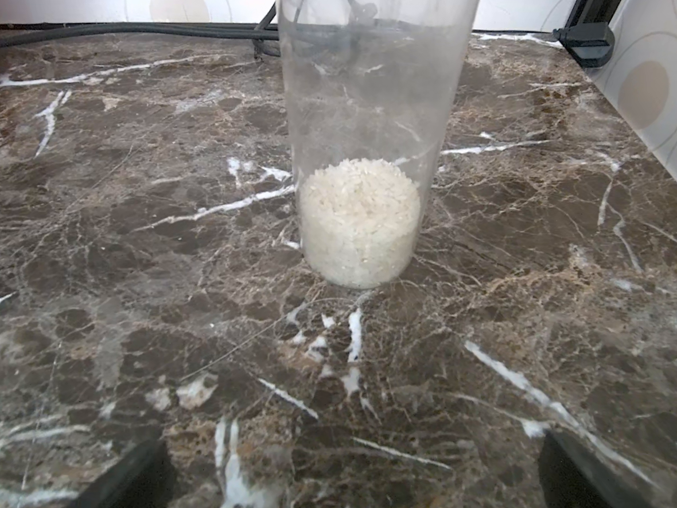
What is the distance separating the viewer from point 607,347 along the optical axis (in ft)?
0.604

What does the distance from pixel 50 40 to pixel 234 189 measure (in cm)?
24.8

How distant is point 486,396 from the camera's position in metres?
0.171

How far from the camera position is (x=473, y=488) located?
151 millimetres

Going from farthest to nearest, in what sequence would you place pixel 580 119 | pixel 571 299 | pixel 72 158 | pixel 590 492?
pixel 580 119
pixel 72 158
pixel 571 299
pixel 590 492

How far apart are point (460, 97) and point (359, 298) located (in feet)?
0.642

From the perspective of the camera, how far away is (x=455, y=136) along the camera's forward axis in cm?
27.4

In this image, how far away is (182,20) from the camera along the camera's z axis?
0.405 meters

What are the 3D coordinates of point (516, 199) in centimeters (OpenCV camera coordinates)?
(11.4, -3.3, 23.9)

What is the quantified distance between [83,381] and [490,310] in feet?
0.624

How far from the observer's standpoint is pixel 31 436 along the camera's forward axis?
161 millimetres

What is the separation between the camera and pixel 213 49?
0.335 meters

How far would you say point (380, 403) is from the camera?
0.554 feet

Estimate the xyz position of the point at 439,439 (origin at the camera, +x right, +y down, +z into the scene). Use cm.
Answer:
(4.2, 7.1, 16.1)

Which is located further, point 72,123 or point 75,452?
point 72,123

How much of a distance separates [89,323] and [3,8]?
15.43 inches

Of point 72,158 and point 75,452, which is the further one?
point 72,158

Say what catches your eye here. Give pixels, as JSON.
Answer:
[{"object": "clear jar", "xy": [360, 134]}]
